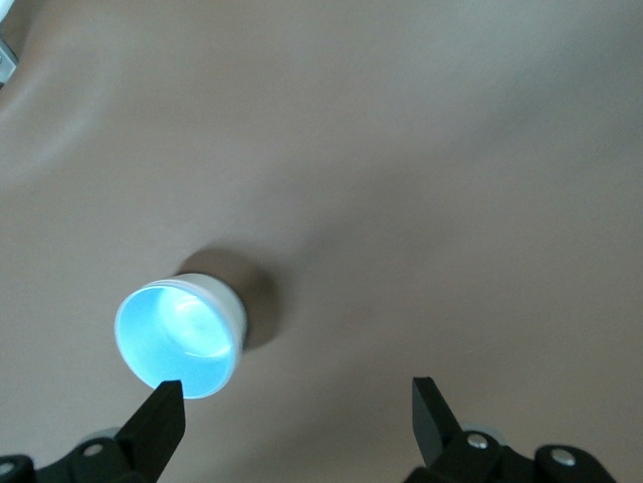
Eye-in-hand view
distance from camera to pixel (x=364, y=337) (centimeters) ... 37.7
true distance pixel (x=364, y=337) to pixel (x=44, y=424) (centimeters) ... 46.1
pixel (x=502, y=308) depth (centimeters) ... 34.0
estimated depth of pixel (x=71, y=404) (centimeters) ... 49.3
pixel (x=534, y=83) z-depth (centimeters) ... 28.1
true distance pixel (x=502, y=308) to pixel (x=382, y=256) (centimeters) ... 11.5
